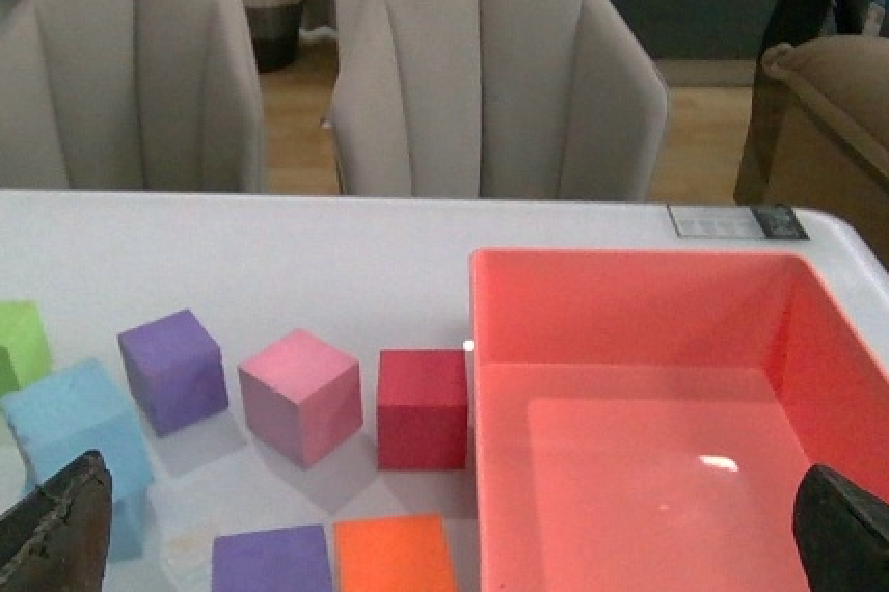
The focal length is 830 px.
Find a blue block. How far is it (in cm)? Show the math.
Position in the image: (67, 416)
Edge pixels: (25, 461), (136, 415)
Apparent size = sqrt((136 - 25)^2 + (461 - 415)^2) = 120 px
Real size ≈ 6.6 cm
Depth = focal length * real size / apparent size = 830 * 6.6 / 120 = 45.6 cm
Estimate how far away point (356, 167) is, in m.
1.03
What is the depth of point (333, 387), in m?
0.56
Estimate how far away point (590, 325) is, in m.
0.63
